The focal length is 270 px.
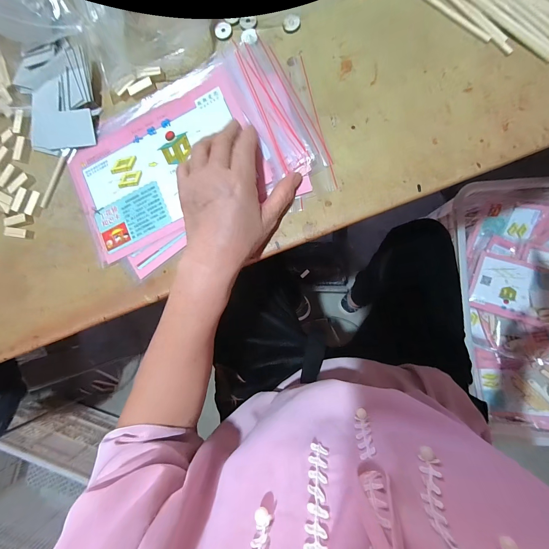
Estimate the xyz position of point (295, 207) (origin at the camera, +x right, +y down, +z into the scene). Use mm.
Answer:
(22, -70, 285)

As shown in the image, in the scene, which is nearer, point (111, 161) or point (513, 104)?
point (513, 104)

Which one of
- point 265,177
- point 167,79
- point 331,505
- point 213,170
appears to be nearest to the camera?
point 331,505

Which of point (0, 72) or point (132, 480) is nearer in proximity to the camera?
point (132, 480)

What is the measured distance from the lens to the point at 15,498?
41.71 inches

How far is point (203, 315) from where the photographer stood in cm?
25.3

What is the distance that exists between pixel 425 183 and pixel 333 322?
793mm

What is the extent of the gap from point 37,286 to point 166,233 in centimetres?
17.3

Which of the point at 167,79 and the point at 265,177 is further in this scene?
the point at 167,79

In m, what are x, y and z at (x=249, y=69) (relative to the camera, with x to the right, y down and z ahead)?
(-0.027, -0.222, 0.294)

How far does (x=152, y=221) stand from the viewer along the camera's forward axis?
308mm

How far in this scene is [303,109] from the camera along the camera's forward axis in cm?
28.7

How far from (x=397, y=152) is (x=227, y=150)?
0.17 m

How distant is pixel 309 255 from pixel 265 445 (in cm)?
63.3

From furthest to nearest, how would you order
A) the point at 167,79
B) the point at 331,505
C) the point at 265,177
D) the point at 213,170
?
the point at 167,79 > the point at 265,177 > the point at 213,170 > the point at 331,505

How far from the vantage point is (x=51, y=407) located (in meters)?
1.00

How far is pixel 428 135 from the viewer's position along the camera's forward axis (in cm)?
27.3

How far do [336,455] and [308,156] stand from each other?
27.9 centimetres

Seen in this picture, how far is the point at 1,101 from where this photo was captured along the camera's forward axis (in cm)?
33.9

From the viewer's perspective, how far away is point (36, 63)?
1.077ft

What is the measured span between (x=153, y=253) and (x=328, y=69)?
10.98 inches

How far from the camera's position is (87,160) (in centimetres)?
32.4

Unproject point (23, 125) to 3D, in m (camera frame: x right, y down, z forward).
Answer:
(-0.311, -0.184, 0.336)
